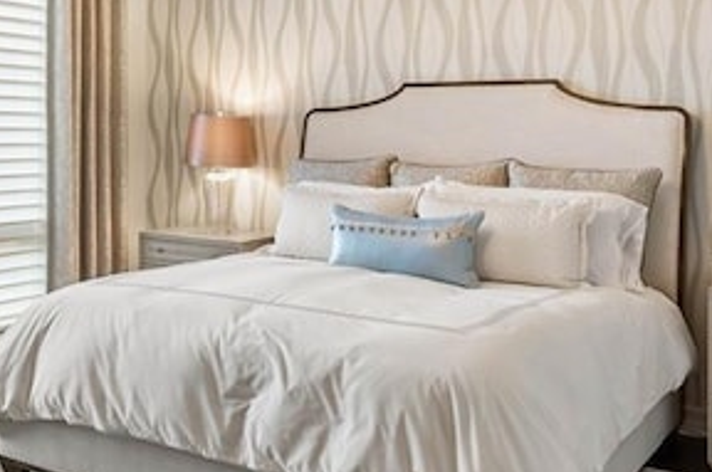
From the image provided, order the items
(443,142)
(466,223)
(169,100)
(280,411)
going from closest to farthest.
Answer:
(280,411)
(466,223)
(443,142)
(169,100)

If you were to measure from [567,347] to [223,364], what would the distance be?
3.25 ft

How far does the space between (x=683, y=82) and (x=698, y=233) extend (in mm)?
642

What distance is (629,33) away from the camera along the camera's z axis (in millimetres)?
4193

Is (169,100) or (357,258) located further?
(169,100)

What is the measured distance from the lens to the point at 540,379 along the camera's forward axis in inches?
101

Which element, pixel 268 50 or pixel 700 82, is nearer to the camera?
pixel 700 82

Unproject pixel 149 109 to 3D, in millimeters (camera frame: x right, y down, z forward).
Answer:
(-1250, -761, 5475)

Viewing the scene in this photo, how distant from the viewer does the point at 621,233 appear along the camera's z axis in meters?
3.76

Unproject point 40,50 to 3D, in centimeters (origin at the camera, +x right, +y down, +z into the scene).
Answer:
(-174, -102, 490)

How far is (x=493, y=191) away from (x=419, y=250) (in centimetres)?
53

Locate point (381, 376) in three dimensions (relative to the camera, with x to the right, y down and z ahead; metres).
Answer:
(0.06, 0.36, 2.47)

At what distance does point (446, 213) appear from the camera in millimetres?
3803

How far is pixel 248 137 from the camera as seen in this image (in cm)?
495

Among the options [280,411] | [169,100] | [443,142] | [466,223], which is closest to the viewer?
[280,411]

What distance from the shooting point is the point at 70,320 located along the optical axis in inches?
121

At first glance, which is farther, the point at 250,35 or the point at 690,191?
the point at 250,35

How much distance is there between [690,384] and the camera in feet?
13.6

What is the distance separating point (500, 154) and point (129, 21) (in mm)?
2365

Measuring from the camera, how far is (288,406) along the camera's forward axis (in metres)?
2.58

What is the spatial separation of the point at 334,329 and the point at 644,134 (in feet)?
6.70

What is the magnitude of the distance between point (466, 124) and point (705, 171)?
3.44 ft

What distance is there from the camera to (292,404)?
2572 mm
